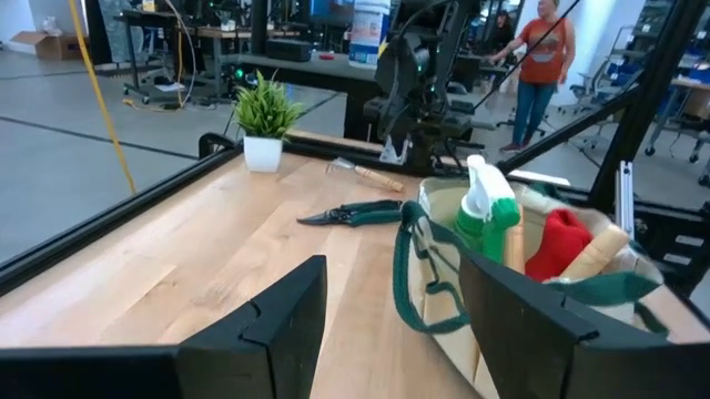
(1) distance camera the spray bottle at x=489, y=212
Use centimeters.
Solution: About 23.2 centimetres.
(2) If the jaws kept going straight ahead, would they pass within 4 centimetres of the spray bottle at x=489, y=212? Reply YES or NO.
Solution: NO.
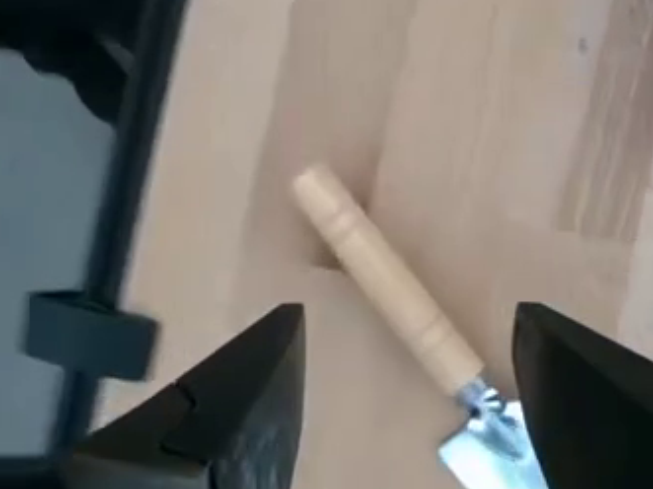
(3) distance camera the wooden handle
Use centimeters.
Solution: About 22.2 centimetres.
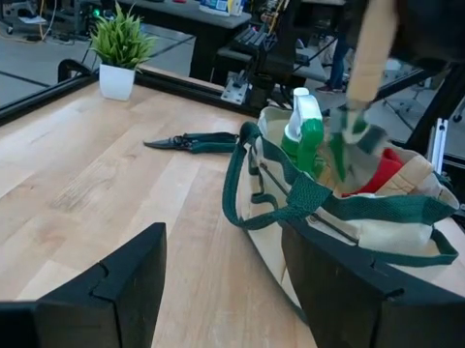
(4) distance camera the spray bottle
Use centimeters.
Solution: About 22.2 centimetres.
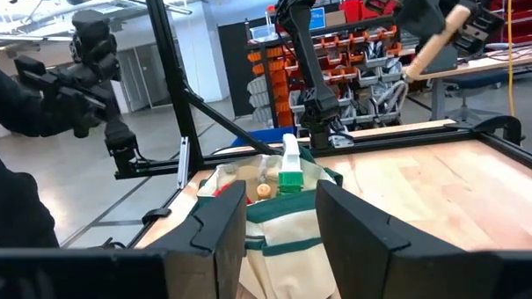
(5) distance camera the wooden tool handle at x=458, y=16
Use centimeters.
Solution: About 34.9 centimetres.
